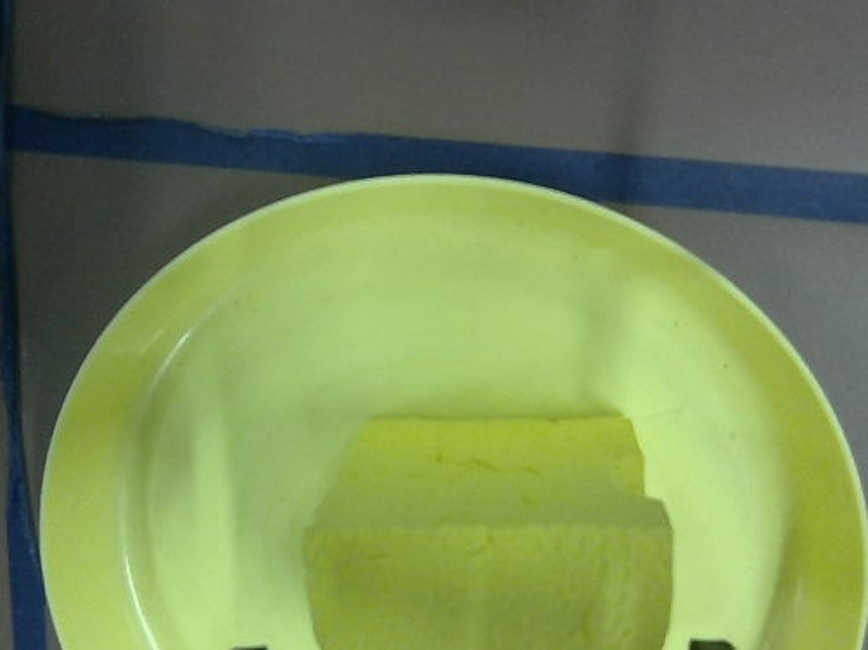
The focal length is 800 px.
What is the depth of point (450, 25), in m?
0.177
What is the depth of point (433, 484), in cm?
16.8
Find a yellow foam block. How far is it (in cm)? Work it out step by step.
Location: (495, 609)
Endpoints: (310, 606), (670, 606)
Apparent span = 670 - 310 = 360 px
Actual span ≈ 6.7 cm
Distance from the camera = focal length * actual span / apparent span = 800 * 6.7 / 360 = 14.9 cm
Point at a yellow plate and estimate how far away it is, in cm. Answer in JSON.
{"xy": [204, 471], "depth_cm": 21.0}
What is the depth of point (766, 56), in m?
0.172
